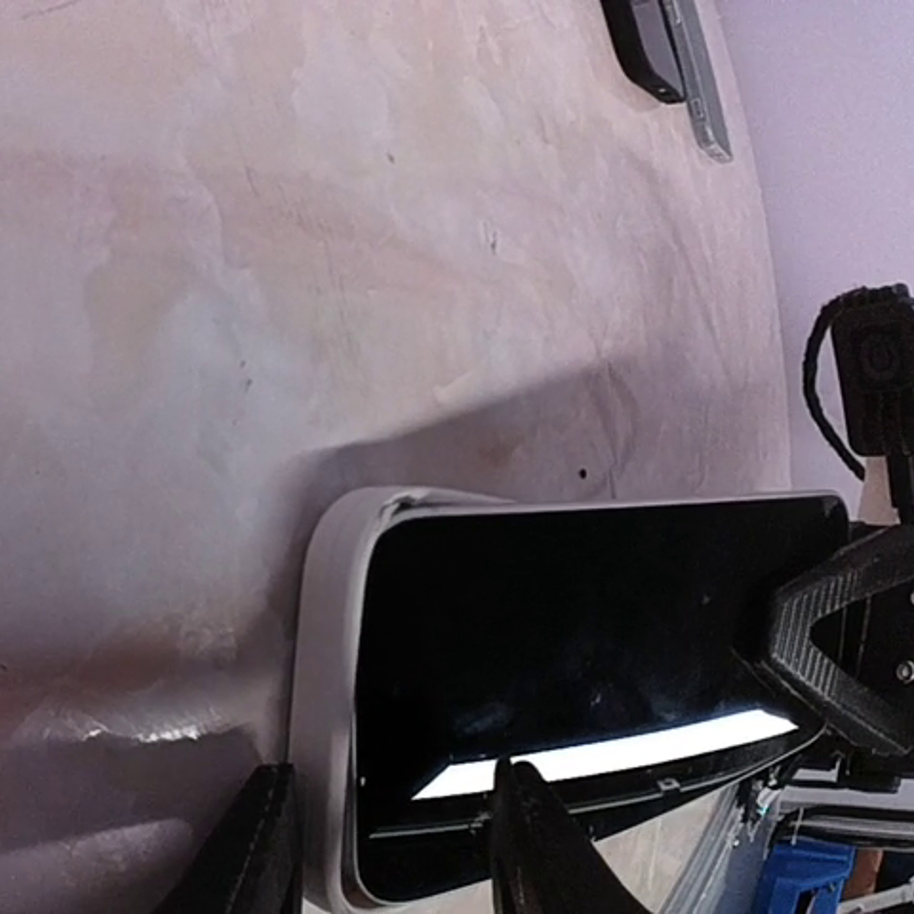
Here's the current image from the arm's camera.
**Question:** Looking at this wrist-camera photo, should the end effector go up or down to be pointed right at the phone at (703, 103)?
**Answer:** up

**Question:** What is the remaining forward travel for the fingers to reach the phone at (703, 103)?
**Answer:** roughly 12.6in

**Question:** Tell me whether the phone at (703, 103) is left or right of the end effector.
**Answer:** right

